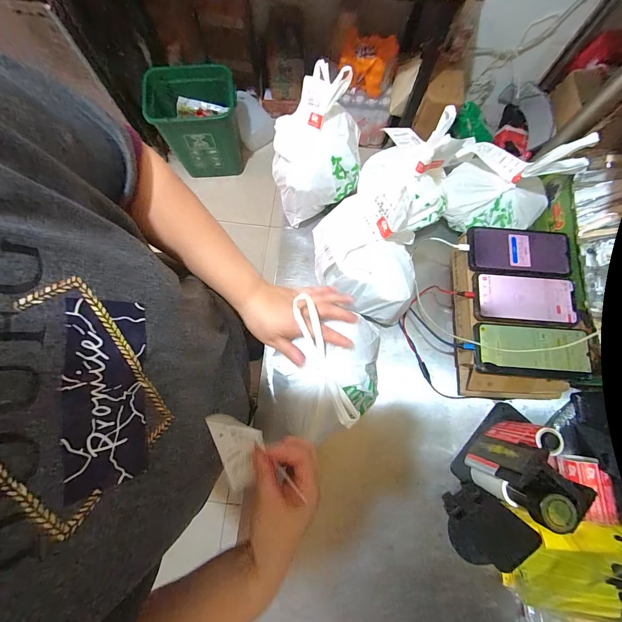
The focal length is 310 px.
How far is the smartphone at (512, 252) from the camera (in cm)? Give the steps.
Edges: (468, 248), (570, 256)
True span across the view: about 16.7 cm
Apparent span = sqrt((570 - 468)^2 + (256 - 248)^2) = 102 px
Distance = focal length * true span / apparent span = 310 * 16.7 / 102 = 50.8 cm
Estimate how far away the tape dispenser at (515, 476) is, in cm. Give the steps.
Edges: (471, 436), (592, 503)
True span across the view: about 20.4 cm
Apparent span = sqrt((592 - 471)^2 + (503 - 436)^2) = 138 px
Distance = focal length * true span / apparent span = 310 * 20.4 / 138 = 45.8 cm
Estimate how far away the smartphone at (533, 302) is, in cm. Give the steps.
Edges: (477, 297), (573, 303)
True span across the view: about 15.1 cm
Apparent span = sqrt((573 - 477)^2 + (303 - 297)^2) = 96 px
Distance = focal length * true span / apparent span = 310 * 15.1 / 96 = 48.8 cm
